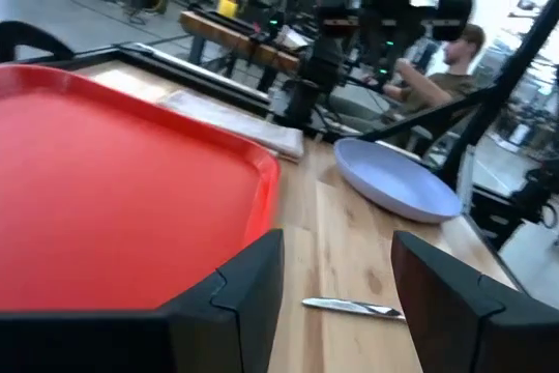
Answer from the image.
What's the along-axis gap between the gripper tips and the tray at [127, 200]? Roughly is fine.
Looks like 20 cm.
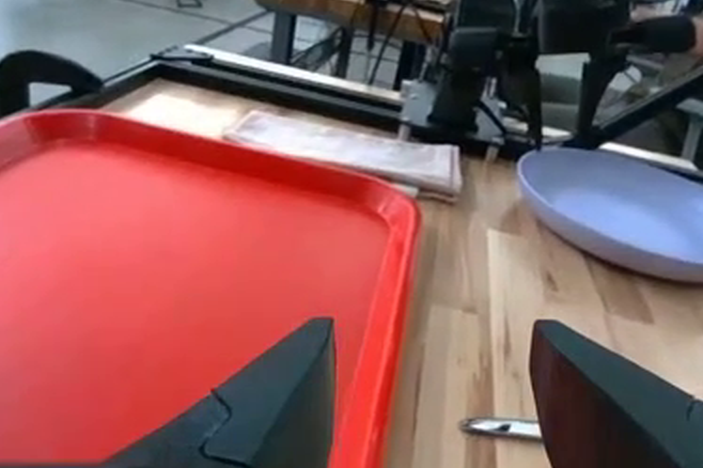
What's the along-axis gap between the gripper tips and the tray at [64, 271]? Roughly is fine.
Looks like 26 cm.
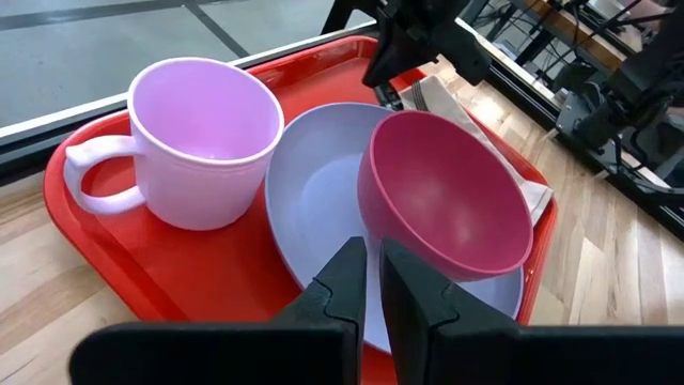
What's the along-axis gap between the gripper tips and the mug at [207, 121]? Roughly is fine.
Looks like 16 cm.
